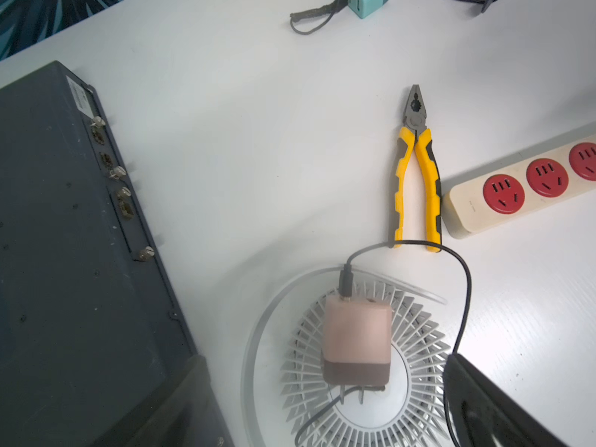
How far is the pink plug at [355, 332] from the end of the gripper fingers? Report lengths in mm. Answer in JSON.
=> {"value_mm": 59}
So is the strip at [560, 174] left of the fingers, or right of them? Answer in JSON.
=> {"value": "right"}
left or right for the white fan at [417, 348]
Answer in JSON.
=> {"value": "right"}
